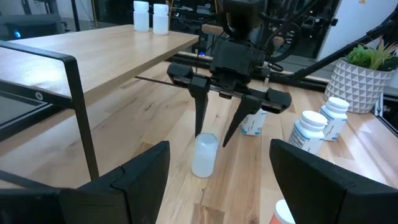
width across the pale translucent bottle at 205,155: 32mm
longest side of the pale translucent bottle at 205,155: 69mm
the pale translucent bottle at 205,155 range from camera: 286mm
